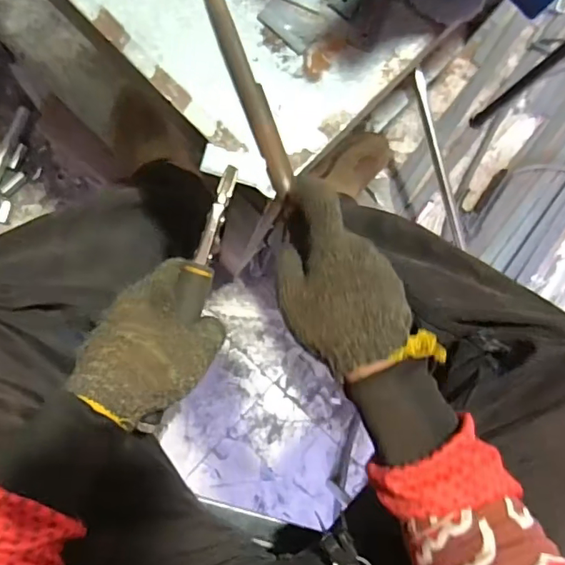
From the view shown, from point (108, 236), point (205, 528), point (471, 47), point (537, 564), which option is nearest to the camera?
point (537, 564)

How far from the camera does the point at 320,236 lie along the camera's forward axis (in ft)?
1.191

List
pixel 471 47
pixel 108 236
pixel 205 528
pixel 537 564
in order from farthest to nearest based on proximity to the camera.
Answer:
pixel 471 47, pixel 108 236, pixel 205 528, pixel 537 564

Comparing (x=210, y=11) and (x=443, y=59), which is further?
(x=443, y=59)

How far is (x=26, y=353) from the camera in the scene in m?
0.363

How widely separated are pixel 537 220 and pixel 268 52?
78.0 cm

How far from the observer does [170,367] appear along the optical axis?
349 mm

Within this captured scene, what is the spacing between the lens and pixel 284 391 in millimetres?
910

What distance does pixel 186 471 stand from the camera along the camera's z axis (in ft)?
2.852

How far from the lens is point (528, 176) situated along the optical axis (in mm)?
1020

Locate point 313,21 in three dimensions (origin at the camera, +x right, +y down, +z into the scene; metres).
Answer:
(0.026, -0.221, 0.432)

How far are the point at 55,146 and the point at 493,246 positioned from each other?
2.739 feet

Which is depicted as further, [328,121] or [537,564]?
[328,121]

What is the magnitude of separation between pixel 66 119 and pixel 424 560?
86.7cm

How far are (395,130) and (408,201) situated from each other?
0.144 m

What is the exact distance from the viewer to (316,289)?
35.4cm

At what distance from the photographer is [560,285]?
992mm

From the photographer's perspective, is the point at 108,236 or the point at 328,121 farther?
the point at 108,236

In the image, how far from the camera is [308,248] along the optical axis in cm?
37.3

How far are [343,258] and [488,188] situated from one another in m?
0.751

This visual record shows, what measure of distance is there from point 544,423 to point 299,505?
56.1 centimetres

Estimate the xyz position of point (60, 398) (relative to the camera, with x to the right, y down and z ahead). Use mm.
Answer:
(-157, 81, 356)

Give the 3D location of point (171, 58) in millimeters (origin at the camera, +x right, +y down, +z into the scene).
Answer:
(-91, -184, 417)
